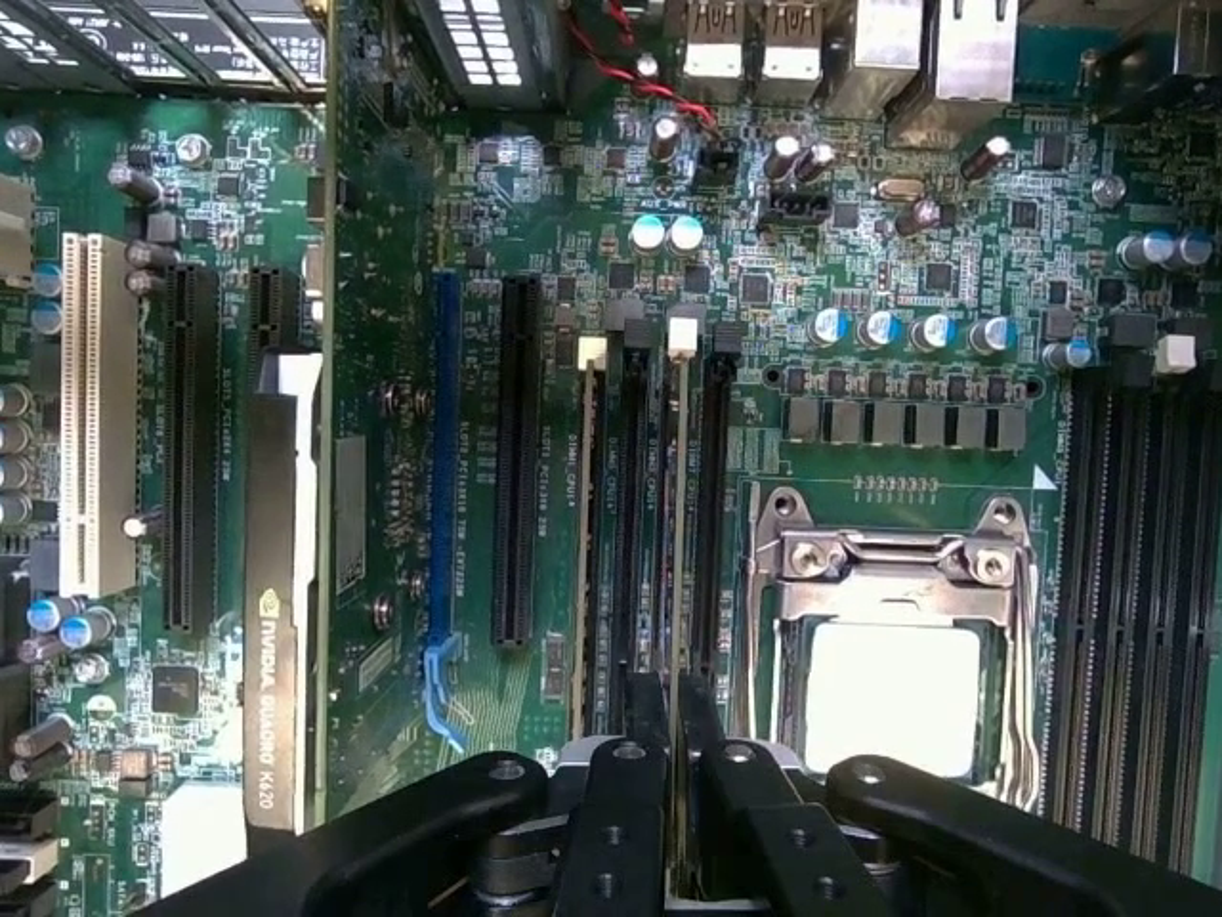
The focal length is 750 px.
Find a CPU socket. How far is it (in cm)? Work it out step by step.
Location: (896, 652)
Edges: (746, 642), (1032, 653)
Span in the image = sqrt((1032 - 746)**2 + (653 - 642)**2) = 286 px
Real span ~ 7.3 cm
Distance = focal length * real span / span in the image = 750 * 7.3 / 286 = 19.1 cm
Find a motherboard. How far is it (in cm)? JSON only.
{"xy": [917, 251], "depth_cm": 18.7}
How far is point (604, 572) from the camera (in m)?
0.19
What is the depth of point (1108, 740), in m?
0.19
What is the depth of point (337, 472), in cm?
12.2
